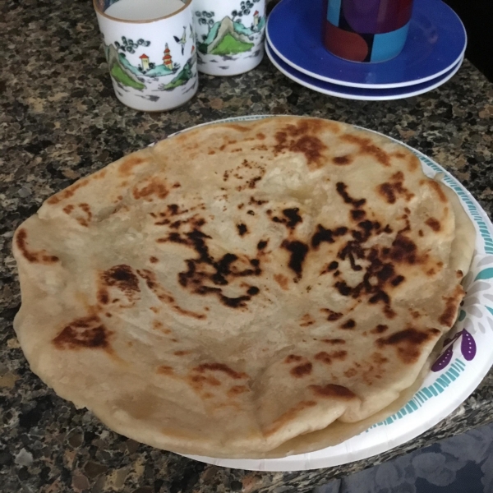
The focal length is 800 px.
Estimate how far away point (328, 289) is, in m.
0.435
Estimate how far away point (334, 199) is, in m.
0.465
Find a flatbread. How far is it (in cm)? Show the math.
Position in the image: (241, 284)
Endpoints: (17, 320), (471, 248)
Apparent size = sqrt((471 - 17)**2 + (320 - 248)**2) = 460 px
Actual size ~ 24.5 cm
Distance from the camera = focal length * actual size / apparent size = 800 * 24.5 / 460 = 42.6 cm
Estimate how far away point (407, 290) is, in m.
0.421
